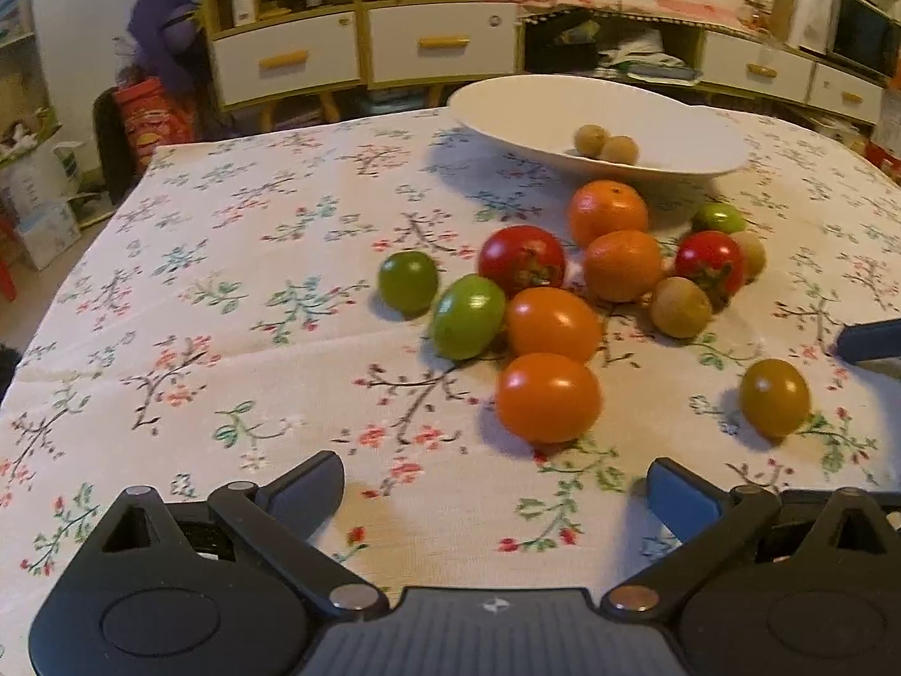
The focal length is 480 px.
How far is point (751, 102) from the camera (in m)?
1.240
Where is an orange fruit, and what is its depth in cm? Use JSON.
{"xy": [606, 206], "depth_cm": 22.2}
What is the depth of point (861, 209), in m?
0.303
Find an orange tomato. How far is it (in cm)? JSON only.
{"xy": [546, 395], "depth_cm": 15.0}
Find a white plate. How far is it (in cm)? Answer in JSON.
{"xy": [532, 113], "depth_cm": 34.5}
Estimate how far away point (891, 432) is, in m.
0.158
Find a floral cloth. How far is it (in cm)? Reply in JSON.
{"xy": [221, 338], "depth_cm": 19.5}
